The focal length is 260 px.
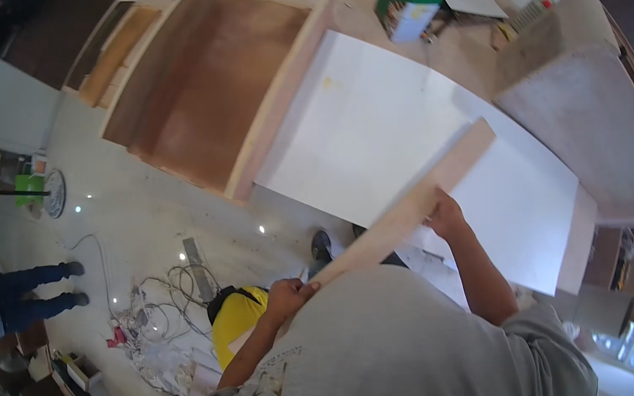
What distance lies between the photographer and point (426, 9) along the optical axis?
49.2 cm

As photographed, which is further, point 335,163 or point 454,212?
point 335,163

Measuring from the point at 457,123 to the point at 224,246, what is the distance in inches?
49.35

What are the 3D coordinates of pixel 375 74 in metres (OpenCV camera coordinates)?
(0.160, -0.337, 0.639)

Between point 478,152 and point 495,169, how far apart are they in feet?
0.245

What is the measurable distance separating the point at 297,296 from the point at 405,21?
0.746 metres

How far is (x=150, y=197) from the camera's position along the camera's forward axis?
1329 millimetres

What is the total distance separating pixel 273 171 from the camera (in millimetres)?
619

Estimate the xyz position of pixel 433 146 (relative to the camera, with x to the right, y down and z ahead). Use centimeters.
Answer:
(31.5, -13.9, 64.0)

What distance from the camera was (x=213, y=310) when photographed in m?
1.065

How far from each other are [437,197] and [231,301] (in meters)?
0.917

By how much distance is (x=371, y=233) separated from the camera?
606mm

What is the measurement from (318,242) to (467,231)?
0.939 m

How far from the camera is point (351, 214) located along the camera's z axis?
2.022 ft

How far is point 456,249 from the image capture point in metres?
0.489

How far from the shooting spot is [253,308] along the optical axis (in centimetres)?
95.2

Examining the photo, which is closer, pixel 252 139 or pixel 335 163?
pixel 252 139

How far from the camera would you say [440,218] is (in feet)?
1.806

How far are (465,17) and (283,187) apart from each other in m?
0.861

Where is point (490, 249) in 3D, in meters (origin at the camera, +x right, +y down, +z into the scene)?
(0.506, 0.156, 0.628)
